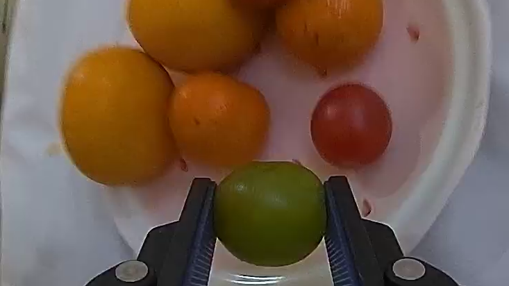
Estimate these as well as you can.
If you guide a person facing the camera toward the red tomato @ [350, 123] by clock directions, with 12 straight ahead, is it closer to 3 o'clock or 9 o'clock?

9 o'clock

In image pixel coordinates, with x growing rightward, does the red tomato @ [350, 123] have a smaller x value than the green fruit @ [269, 207]?

no

Suppose the right side of the image were blacked out. Would the part of the plate @ [431, 57] be hidden?

yes

